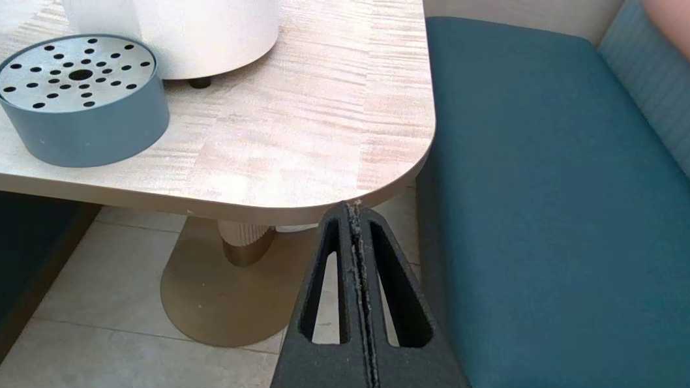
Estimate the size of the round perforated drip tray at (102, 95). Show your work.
Real size ≈ 11.2 cm
Edges: (11, 118), (160, 81)
Size in the image = sqrt((160 - 11)^2 + (118 - 81)^2) = 154 px
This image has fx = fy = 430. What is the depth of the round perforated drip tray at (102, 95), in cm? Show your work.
Depth = focal length * real size / size in the image = 430 * 11.2 / 154 = 31.3 cm
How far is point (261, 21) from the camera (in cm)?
40.8
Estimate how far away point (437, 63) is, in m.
1.106
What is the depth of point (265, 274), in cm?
116.7
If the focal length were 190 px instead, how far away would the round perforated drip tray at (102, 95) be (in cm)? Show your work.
Depth = focal length * real size / size in the image = 190 * 11.2 / 154 = 13.8 cm
